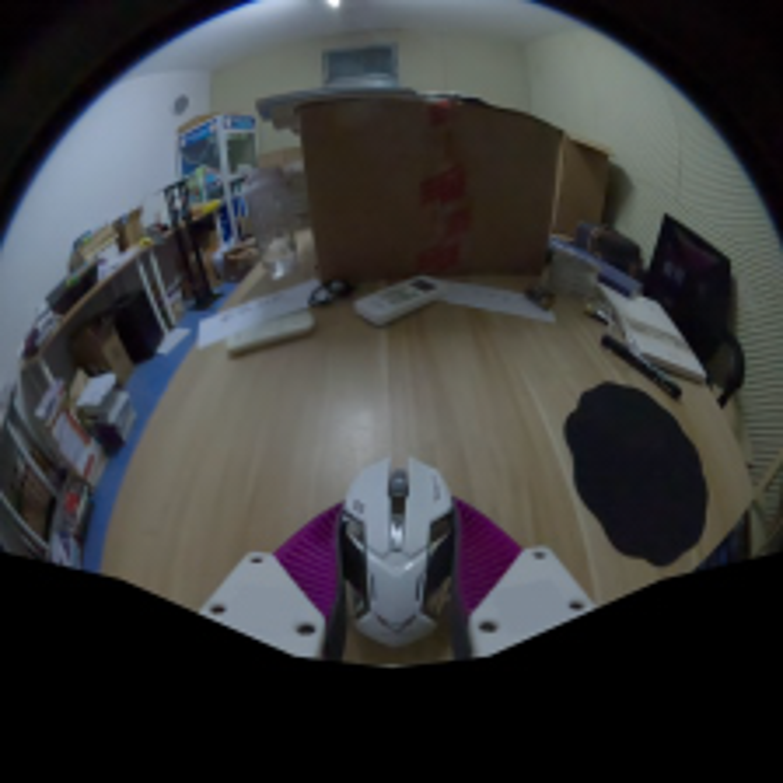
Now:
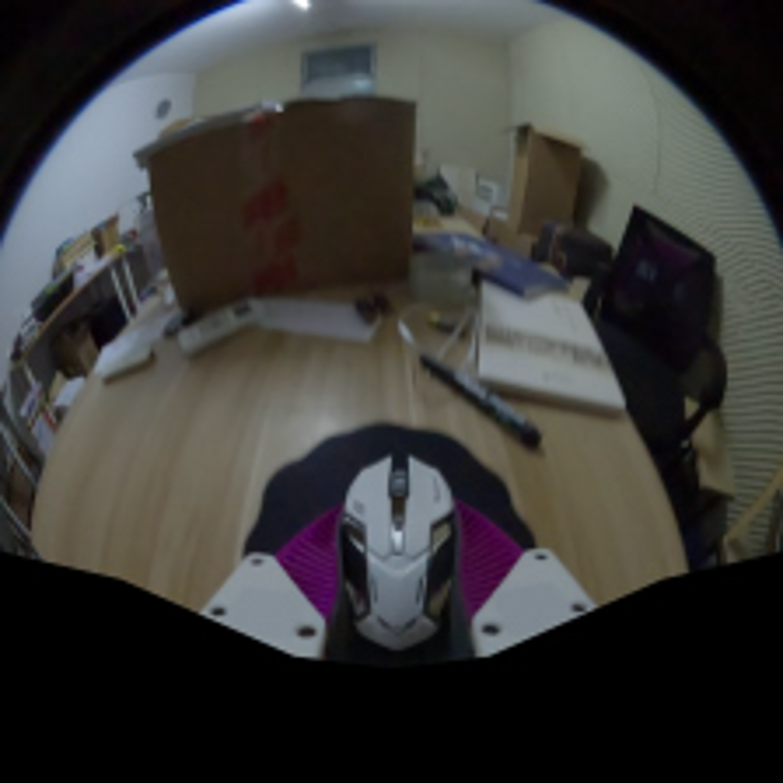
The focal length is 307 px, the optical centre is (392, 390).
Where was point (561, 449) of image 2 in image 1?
[687, 400]
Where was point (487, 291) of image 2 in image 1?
[604, 290]
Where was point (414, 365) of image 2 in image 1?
[597, 343]
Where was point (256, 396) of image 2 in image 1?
[501, 363]
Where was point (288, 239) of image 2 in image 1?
[458, 224]
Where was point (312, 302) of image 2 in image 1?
[481, 285]
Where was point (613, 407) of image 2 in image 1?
[701, 377]
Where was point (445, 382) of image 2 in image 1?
[622, 356]
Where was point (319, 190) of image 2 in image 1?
[491, 186]
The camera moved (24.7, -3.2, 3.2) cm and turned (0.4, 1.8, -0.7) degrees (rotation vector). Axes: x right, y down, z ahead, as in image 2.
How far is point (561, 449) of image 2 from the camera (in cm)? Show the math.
Match in image 1: (687, 400)
Lens distortion: too large to triangulate
Depth by eye ≈ 24.2 cm
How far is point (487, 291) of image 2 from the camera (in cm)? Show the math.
Match in image 1: (604, 290)
Lens distortion: too large to triangulate
Depth by eye ≈ 42.3 cm
